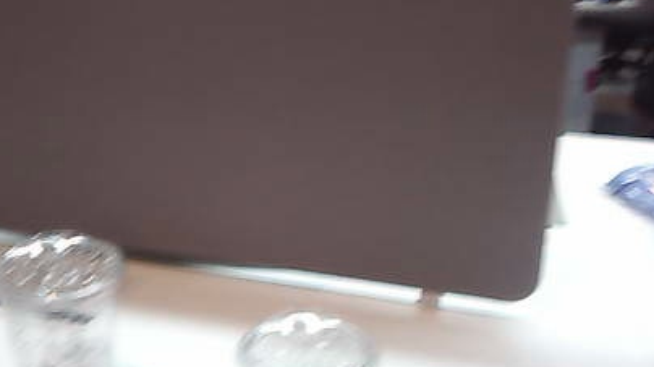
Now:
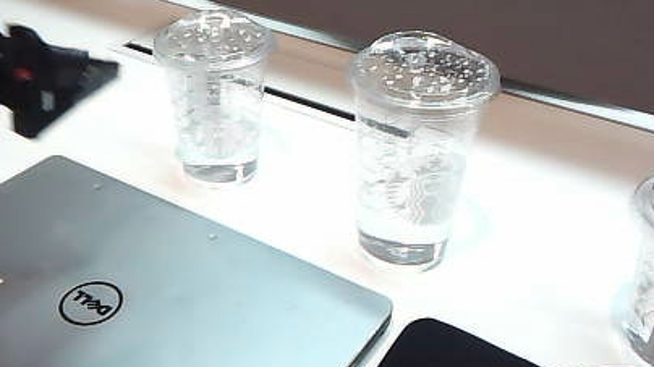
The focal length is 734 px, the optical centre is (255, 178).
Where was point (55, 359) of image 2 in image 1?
out of view
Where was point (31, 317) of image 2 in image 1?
out of view
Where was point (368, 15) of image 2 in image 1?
[53, 213]
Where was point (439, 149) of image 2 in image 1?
[79, 333]
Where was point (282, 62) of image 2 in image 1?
out of view
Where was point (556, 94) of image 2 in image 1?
[222, 263]
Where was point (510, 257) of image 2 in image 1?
out of view
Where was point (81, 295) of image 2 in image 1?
out of view
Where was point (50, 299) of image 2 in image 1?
out of view
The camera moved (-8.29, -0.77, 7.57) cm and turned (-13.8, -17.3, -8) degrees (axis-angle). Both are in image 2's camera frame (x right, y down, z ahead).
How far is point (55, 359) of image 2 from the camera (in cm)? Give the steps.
Match in image 1: out of view, so can't triangulate
Depth ≈ 43.6 cm
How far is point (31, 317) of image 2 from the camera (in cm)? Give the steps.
Match in image 1: out of view, so can't triangulate
Depth ≈ 46.4 cm
